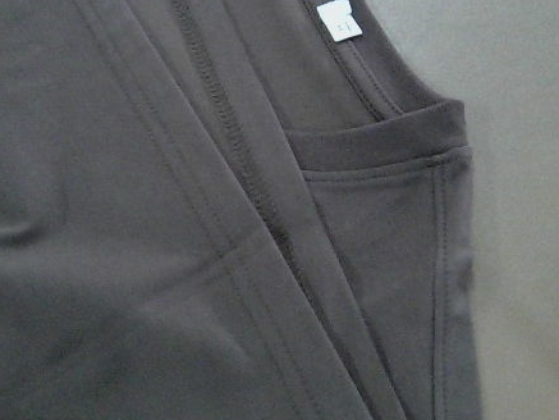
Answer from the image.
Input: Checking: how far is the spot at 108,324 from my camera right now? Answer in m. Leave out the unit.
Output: 0.218
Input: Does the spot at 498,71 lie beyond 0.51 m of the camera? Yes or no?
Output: No
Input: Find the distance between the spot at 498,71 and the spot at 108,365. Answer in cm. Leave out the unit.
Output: 18.2
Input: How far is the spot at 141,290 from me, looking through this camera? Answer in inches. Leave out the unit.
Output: 8.7
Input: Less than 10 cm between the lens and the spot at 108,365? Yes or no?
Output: No
